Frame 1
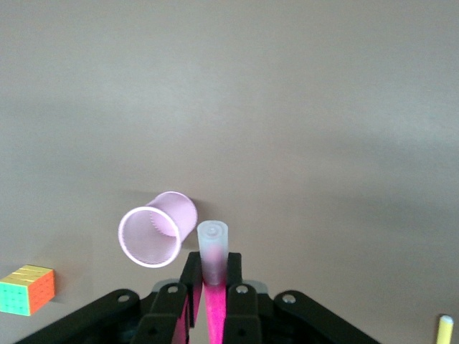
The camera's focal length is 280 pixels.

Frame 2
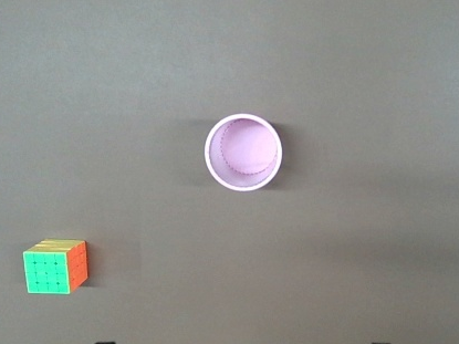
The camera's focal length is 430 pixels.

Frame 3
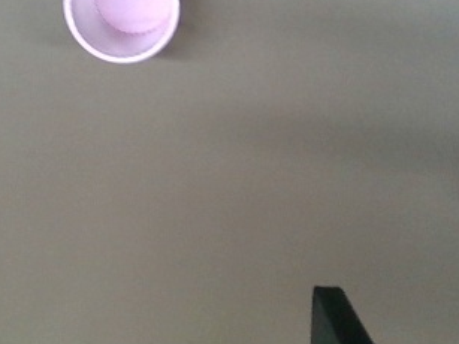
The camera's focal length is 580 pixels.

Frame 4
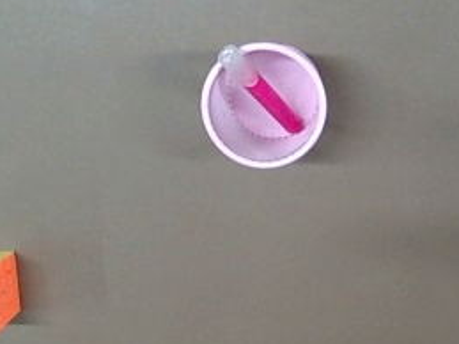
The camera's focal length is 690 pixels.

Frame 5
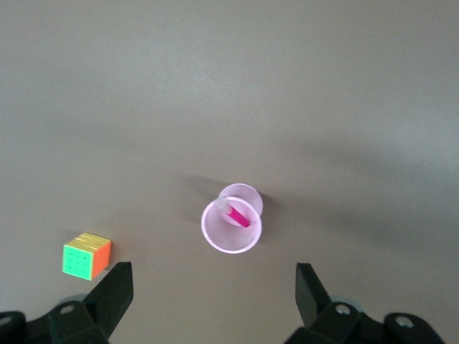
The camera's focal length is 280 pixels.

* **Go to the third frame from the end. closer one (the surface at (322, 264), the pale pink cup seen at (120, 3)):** The pale pink cup seen at (120, 3).
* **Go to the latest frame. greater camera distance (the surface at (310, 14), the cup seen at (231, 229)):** The cup seen at (231, 229).
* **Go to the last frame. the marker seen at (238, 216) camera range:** 456 millimeters.
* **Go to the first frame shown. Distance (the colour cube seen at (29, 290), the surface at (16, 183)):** 192 millimeters.
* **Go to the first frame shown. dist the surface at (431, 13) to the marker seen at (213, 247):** 428 millimeters.
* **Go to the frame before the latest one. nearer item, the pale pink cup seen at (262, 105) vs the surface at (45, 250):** The pale pink cup seen at (262, 105).
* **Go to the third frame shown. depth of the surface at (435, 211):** 630 millimeters.
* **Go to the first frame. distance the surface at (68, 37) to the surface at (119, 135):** 172 millimeters.
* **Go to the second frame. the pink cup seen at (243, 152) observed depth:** 592 millimeters.
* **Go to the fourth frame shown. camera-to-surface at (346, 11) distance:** 565 millimeters.
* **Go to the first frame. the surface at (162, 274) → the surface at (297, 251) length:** 242 millimeters.
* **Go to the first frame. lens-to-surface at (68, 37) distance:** 439 millimeters.
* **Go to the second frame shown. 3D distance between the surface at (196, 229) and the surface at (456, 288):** 391 millimeters.
